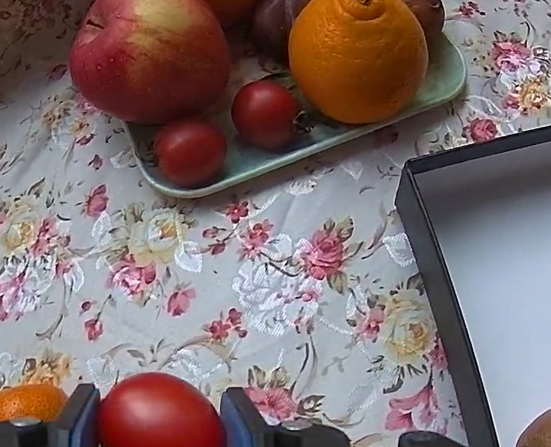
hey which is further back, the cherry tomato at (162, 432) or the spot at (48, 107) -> The spot at (48, 107).
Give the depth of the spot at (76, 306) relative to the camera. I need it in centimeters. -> About 25.6 centimeters.
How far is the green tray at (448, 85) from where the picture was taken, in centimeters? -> About 29.2 centimeters.
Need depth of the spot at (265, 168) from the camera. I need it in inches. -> About 10.6 inches.
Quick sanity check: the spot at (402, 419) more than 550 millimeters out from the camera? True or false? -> False.
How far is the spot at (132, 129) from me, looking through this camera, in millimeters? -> About 285 millimeters.
